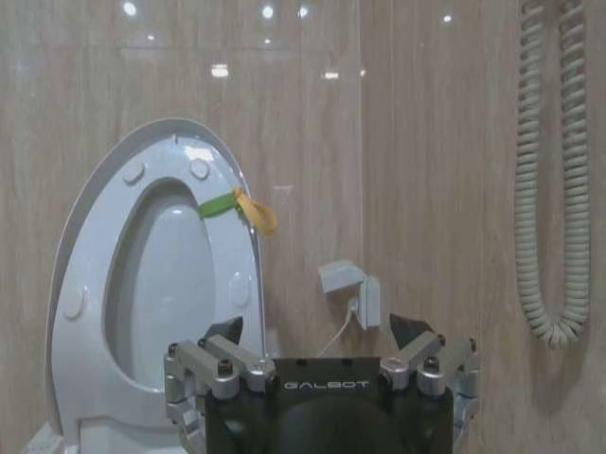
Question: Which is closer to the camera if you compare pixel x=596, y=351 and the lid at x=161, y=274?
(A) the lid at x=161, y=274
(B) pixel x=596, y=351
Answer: (B)

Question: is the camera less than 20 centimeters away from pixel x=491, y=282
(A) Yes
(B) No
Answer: (B)

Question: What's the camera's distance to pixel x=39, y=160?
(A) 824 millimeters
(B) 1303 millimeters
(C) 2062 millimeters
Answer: (A)

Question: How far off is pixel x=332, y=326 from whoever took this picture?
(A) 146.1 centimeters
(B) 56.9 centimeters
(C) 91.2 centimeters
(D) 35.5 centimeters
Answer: (C)

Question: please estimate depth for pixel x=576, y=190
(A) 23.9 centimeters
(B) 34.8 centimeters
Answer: (A)

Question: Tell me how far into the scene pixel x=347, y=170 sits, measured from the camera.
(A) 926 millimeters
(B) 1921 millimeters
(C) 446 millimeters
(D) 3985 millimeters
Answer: (A)

